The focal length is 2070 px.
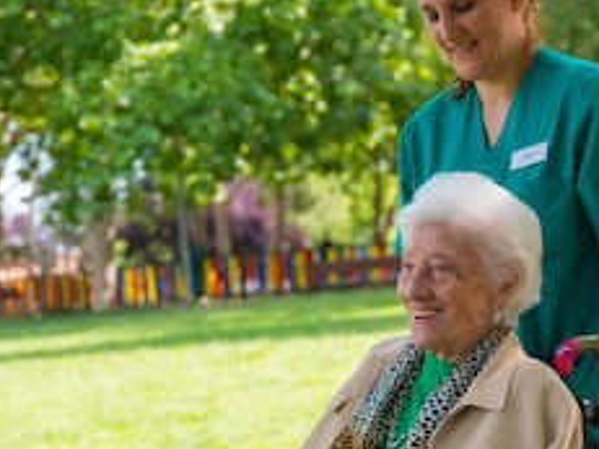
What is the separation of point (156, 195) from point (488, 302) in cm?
4016

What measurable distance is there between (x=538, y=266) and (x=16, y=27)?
33.8 metres

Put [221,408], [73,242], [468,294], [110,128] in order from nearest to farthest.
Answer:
[468,294], [221,408], [110,128], [73,242]

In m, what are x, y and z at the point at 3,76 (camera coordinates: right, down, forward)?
(-5.21, -2.60, 36.97)

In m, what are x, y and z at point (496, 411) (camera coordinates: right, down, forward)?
(0.33, 0.31, 3.43)

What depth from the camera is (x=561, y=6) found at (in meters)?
25.6

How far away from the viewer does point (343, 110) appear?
38034mm

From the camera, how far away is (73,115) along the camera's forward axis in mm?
34946

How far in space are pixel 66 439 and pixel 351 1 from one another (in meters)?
25.5

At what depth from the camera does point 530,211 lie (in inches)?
142

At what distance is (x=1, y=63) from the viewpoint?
3671cm

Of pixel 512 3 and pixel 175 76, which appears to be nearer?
pixel 512 3

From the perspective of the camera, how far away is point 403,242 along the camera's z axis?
3671 mm

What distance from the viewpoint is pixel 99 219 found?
37215 mm

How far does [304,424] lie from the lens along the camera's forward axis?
41.0 feet

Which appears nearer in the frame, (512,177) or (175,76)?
(512,177)

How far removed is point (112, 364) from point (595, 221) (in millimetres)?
15908

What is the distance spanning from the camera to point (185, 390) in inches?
617

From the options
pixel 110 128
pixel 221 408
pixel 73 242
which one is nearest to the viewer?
pixel 221 408

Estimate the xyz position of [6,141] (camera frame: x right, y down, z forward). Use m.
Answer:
(-5.56, -1.57, 39.71)

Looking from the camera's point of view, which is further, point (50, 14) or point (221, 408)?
point (50, 14)

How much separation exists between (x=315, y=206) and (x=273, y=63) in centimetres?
2701

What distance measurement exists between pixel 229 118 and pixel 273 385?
780 inches
